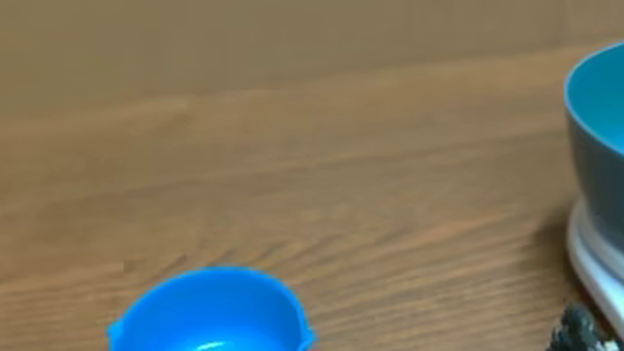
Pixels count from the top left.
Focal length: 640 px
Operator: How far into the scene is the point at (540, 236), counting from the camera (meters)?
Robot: around 0.396 meters
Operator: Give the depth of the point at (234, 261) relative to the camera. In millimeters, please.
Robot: around 397 millimeters
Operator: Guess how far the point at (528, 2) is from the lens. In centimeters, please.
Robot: around 61.5 centimeters
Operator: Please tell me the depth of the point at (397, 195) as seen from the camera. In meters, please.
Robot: around 0.443 meters
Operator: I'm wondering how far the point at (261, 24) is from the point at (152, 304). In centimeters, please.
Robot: around 35.2 centimeters
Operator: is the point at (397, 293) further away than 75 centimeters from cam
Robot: no
